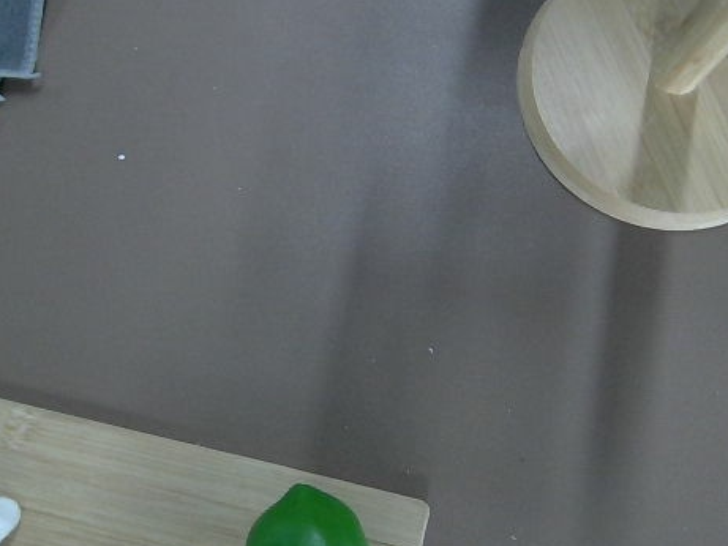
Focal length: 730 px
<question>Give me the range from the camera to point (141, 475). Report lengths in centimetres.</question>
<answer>Looks like 31.9cm.</answer>
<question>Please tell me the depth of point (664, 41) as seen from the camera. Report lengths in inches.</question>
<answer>14.5in, roughly.</answer>
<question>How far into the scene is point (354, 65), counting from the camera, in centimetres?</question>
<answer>38.0cm, roughly.</answer>
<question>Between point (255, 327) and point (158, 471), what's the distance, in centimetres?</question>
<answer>~7.8cm</answer>
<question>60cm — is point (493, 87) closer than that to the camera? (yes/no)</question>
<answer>yes</answer>
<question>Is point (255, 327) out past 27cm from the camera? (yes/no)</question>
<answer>yes</answer>
